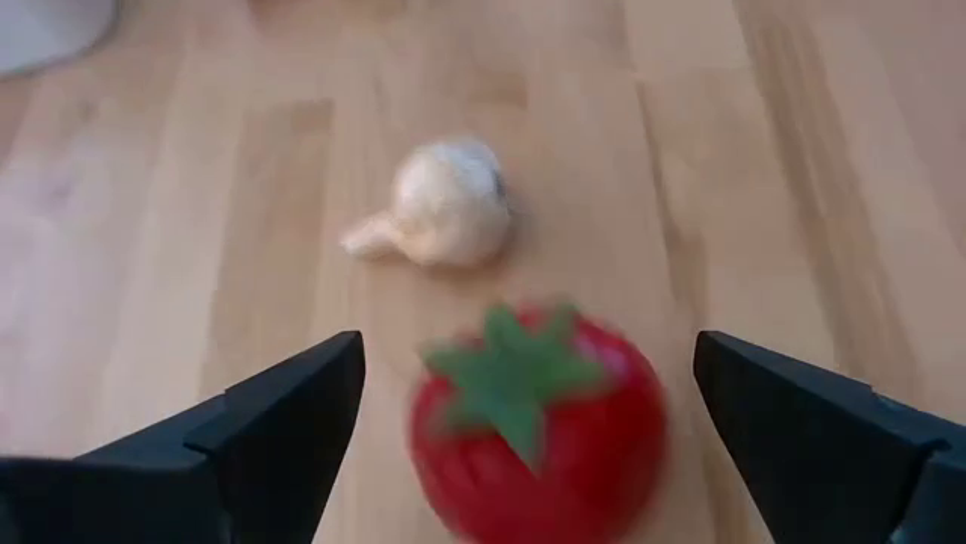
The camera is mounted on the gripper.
How far does the arm still need to advance before the fingertips are even with the green calyx seen at x=524, y=372, in m?
Answer: 0.010 m
To point the jaws dead-on at the green calyx seen at x=524, y=372, how much should they move horizontally and vertically in the end effector's frame, in m?
Answer: left by 0.001 m, down by 0.009 m
What's the depth of the glossy red tomato seen at x=568, y=503 in this frame, in m?
Answer: 0.116 m
In which direction and by how much should the end effector translate sideways to align with the glossy red tomato seen at x=568, y=503, in m?
Answer: right by 0.009 m
